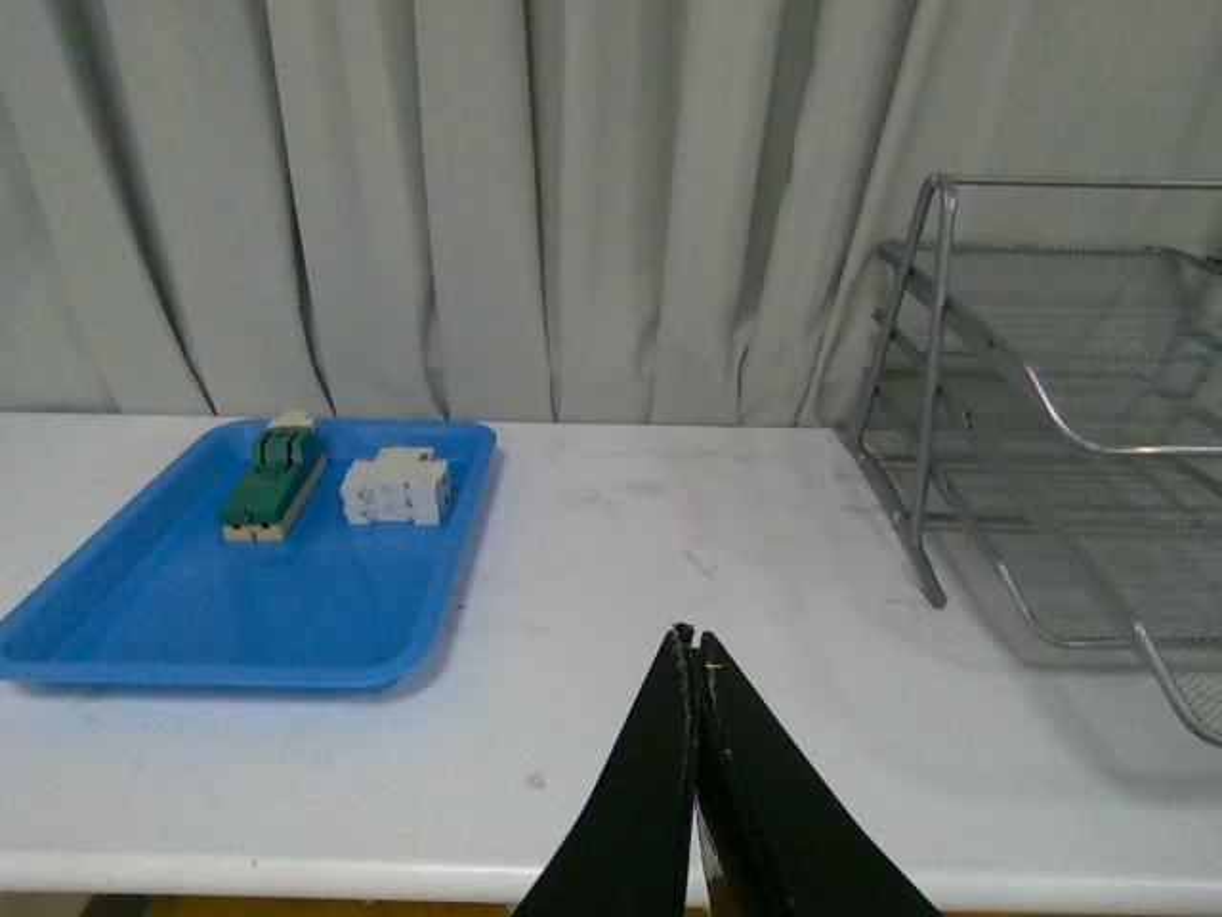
Operator: Would you mind estimating how wide the white block seen at 394,488 is?
Robot: 8.1 centimeters
Operator: distance camera the white block seen at 394,488
Robot: 57.8 centimeters
